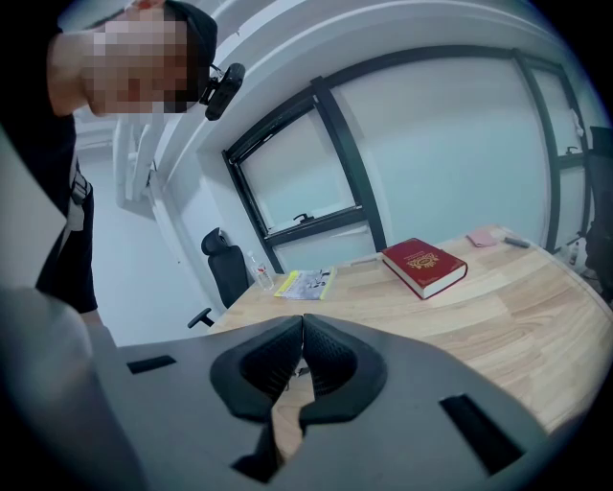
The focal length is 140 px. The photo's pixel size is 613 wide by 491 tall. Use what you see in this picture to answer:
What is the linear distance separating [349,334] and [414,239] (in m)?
0.642

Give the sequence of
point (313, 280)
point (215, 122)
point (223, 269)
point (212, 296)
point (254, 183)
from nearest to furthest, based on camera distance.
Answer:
point (313, 280)
point (215, 122)
point (223, 269)
point (254, 183)
point (212, 296)

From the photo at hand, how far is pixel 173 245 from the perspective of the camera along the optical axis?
1131 millimetres

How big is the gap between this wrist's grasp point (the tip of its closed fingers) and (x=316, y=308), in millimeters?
423

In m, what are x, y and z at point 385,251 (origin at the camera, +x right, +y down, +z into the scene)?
(0.331, 0.038, 0.540)

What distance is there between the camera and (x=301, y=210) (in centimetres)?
111.9

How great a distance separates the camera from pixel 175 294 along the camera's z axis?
109.9cm

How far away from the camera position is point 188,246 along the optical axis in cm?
127.0

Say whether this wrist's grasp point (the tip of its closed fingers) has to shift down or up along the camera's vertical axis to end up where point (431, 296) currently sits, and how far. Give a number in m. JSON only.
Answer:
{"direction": "down", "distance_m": 0.098}

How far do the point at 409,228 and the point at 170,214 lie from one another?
84.61 inches

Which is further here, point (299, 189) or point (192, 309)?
point (192, 309)

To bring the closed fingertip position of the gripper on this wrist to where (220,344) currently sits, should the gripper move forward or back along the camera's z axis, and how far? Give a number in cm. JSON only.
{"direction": "back", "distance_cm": 5.3}

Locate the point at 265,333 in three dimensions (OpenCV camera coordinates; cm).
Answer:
(-2.2, 5.2, 7.3)

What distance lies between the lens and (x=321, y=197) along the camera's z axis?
101.5 centimetres

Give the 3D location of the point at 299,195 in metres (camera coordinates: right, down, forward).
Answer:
(-0.038, -0.362, 1.070)

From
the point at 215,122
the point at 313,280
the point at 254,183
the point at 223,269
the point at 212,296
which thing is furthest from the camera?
the point at 212,296

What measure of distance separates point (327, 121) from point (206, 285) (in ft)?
5.812

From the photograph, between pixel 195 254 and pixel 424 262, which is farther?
pixel 195 254

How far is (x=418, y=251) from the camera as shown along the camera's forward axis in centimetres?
44.3

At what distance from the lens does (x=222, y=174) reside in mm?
1050

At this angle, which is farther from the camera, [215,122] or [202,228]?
[202,228]

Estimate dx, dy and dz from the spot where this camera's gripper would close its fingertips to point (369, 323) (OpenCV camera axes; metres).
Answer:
(0.182, 0.165, 0.232)

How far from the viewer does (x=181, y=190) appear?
1.099 metres

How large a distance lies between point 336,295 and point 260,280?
0.423m

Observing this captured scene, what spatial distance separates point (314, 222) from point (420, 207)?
73.2 cm

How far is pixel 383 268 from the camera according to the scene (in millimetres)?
528

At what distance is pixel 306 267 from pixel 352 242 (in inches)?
19.29
